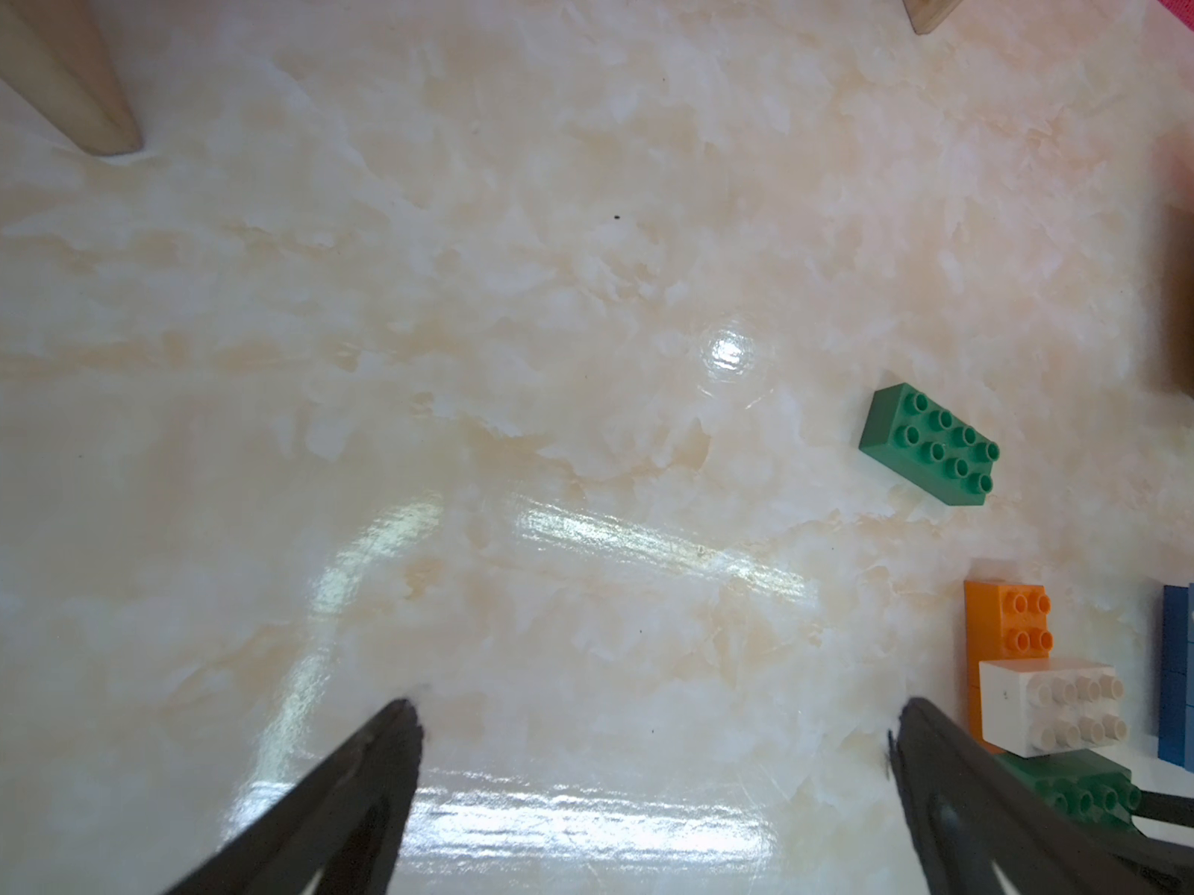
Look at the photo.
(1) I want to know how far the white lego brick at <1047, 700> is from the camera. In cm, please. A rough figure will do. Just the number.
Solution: 22
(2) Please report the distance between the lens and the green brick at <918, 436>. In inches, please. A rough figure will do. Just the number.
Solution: 9
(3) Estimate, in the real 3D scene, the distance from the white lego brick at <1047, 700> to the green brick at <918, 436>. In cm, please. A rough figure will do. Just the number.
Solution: 12
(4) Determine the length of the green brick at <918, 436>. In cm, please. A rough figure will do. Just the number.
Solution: 7
